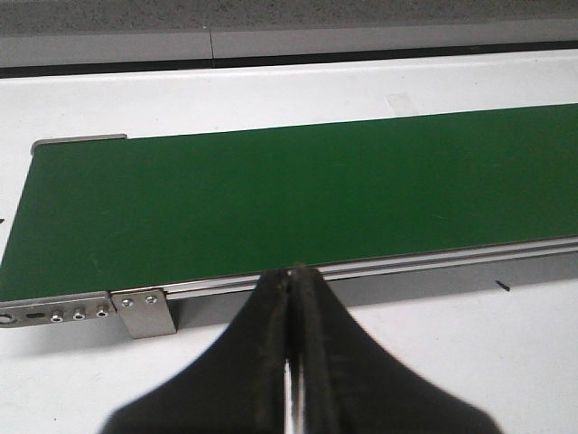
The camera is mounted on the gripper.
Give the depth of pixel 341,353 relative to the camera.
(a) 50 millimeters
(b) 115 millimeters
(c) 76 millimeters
c
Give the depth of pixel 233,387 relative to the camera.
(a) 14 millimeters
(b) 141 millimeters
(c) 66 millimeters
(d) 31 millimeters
c
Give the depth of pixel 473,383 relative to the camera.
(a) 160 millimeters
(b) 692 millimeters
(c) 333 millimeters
c
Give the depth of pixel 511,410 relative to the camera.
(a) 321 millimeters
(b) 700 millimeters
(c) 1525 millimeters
a
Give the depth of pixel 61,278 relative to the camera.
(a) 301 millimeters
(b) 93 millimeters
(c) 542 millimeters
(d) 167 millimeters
a
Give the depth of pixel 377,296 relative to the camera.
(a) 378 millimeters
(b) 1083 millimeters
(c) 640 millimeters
a
